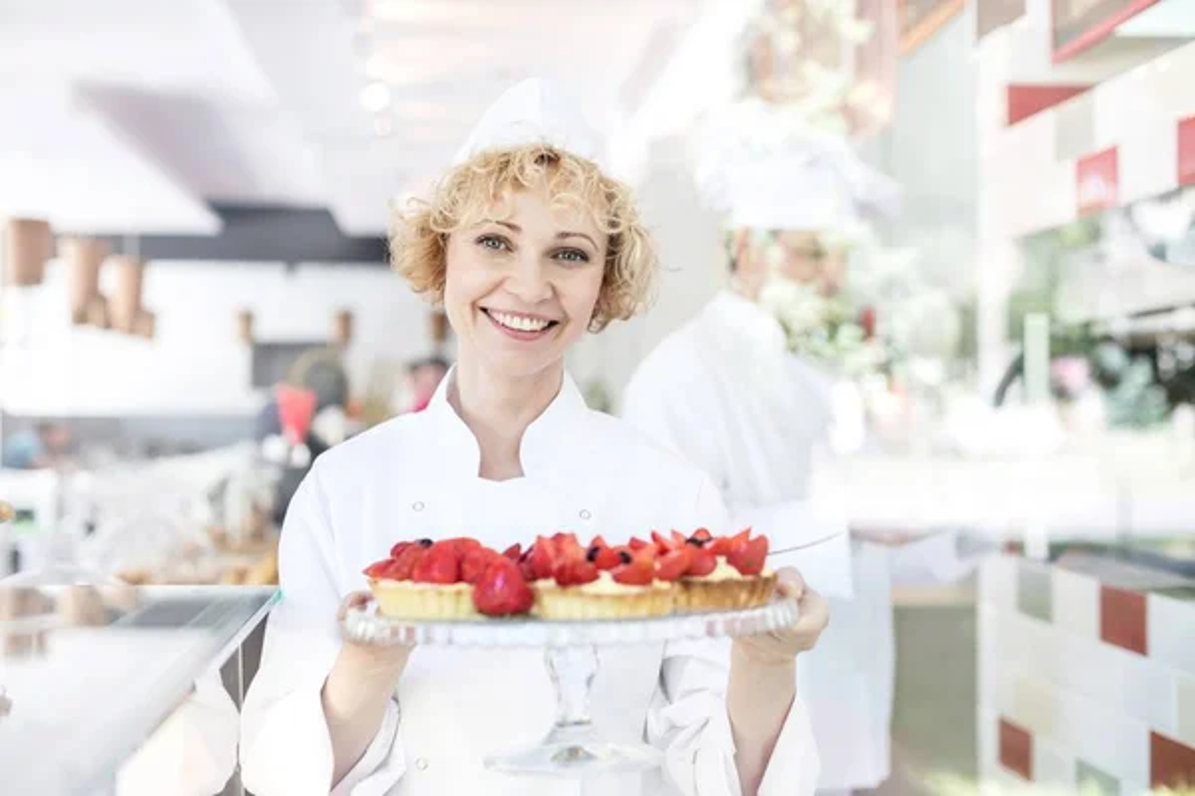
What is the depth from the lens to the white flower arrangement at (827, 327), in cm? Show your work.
Opposite edges: (772, 316), (891, 346)
Real span across the line of sight ≈ 22.7 cm
Span in the image = sqrt((891 - 772)^2 + (346 - 316)^2) = 123 px
Focal length ≈ 1470 px
Distance = focal length * real span / span in the image = 1470 * 22.7 / 123 = 271.3 cm
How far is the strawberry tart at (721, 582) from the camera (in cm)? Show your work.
Opposite edges: (667, 580), (774, 580)
Real span across the line of sight ≈ 9.5 cm
Span in the image = 774 - 667 = 107 px
Distance = focal length * real span / span in the image = 1470 * 9.5 / 107 = 130.5 cm
